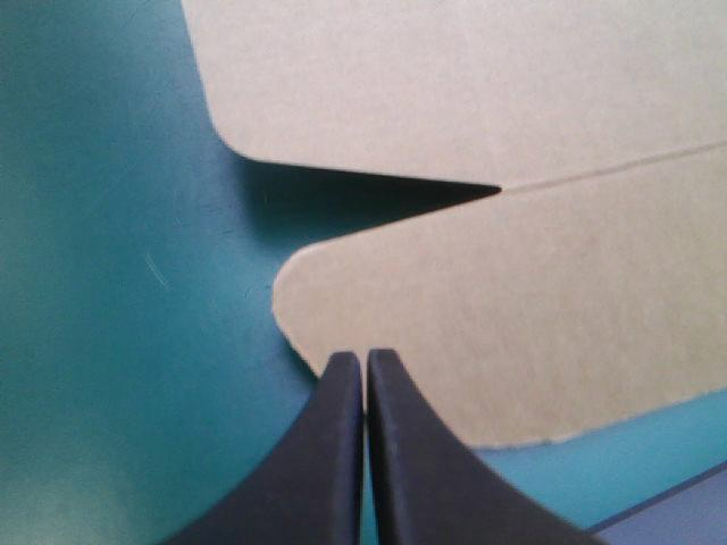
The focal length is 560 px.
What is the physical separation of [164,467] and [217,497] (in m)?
0.022

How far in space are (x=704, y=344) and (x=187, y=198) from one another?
8.70 inches

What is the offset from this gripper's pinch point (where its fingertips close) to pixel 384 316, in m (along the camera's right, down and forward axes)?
(0.008, -0.004, 0.095)

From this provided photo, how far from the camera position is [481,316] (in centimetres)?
22.0

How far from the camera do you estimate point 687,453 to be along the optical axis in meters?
0.219

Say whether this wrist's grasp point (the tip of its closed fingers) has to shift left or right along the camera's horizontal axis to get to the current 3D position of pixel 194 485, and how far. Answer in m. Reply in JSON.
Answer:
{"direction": "left", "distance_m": 0.061}

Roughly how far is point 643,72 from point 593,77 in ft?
0.086

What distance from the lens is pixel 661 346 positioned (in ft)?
0.749

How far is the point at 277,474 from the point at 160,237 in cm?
17.6

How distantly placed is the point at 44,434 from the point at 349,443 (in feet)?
0.560

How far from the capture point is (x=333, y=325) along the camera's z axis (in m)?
0.213

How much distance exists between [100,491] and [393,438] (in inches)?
6.45

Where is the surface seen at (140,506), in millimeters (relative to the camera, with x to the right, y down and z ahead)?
(-77, 93, 200)

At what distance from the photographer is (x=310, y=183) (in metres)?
0.244

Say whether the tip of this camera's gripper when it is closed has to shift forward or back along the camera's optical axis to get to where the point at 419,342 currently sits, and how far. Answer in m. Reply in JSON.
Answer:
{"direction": "forward", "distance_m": 0.094}

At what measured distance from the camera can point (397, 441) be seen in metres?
0.081

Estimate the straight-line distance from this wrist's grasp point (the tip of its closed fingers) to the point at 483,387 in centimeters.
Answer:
10.7

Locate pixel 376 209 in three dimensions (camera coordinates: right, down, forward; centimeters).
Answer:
(0.8, -1.5, 24.2)

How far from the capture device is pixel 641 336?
0.750 feet

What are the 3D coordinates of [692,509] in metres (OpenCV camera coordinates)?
(0.125, 0.100, 0.213)

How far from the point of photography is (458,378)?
0.699 feet

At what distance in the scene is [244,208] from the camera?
0.238m
